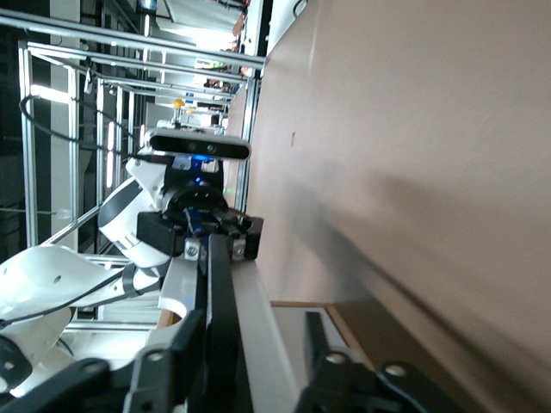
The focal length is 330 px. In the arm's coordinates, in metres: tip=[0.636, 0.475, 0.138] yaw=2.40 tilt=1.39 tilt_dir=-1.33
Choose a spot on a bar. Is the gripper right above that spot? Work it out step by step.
Bar: at (221, 301)
Spot straight below the gripper: (486, 330)
Offset right in the image ~ 0.005 m, after correcting for the viewing angle (in raw pixels, the point is left of the landing spot)
Offset up in the image ~ 0.013 m
Image right, in the arm's axes = (cos(yaw), sin(yaw)) = (cos(2.40), sin(2.40)) = (-0.737, 0.675)
Image up, in the arm's axes = (-sin(yaw), cos(yaw)) = (-0.675, -0.737)
Move = offset right * image right + offset up * image up = 0.005 * (-0.737, 0.675) + 0.013 * (-0.675, -0.737) = (-0.012, -0.006) m
Goal = tip + move = (0.636, 0.475) + (-0.012, -0.006) = (0.624, 0.469) m
Distance to move = sqrt((-0.012)**2 + (-0.006)**2) = 0.013 m
Lined up (within 0.02 m)? 0.013 < 0.02, so yes
